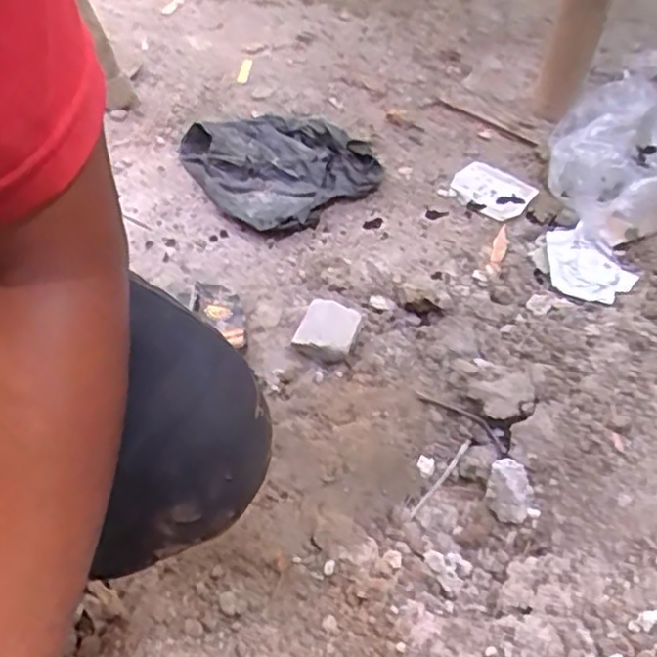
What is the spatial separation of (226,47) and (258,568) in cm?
83.9

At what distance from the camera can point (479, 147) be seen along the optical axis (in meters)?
1.004

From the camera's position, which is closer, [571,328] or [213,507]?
[213,507]

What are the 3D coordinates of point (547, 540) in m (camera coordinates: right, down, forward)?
(0.196, 0.190, 0.614)

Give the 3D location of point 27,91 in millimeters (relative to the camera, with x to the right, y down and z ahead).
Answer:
(-109, -86, 247)

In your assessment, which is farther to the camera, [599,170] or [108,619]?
[599,170]

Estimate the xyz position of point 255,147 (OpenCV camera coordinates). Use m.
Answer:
(-0.098, -0.245, 0.926)

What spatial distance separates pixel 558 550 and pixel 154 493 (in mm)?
402

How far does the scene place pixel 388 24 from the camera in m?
1.140

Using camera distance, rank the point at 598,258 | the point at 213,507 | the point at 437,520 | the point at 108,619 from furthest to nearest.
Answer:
the point at 598,258 > the point at 437,520 > the point at 108,619 > the point at 213,507

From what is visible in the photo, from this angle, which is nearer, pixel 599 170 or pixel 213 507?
pixel 213 507

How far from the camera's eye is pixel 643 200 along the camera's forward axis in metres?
0.860

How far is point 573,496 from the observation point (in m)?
0.638

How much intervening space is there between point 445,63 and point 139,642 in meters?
0.940

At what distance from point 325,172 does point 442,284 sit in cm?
23.8

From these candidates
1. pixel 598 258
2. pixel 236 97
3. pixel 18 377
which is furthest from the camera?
pixel 236 97

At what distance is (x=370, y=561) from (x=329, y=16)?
94.8 centimetres

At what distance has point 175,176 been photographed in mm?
924

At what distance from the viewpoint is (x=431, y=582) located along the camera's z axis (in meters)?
0.608

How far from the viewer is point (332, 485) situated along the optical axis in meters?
0.629

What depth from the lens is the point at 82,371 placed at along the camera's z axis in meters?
0.290

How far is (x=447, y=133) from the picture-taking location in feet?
3.273

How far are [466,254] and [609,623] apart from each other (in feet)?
1.527
